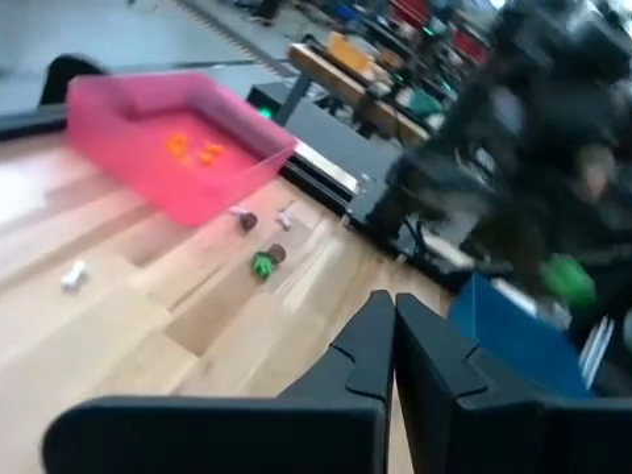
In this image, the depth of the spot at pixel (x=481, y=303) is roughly 624 mm.
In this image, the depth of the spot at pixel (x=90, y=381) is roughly 301 mm.
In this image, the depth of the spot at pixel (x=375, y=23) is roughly 2977 mm.
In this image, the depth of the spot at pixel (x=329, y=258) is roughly 576 mm.
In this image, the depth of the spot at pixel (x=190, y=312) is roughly 388 mm.
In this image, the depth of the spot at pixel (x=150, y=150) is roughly 444 mm.
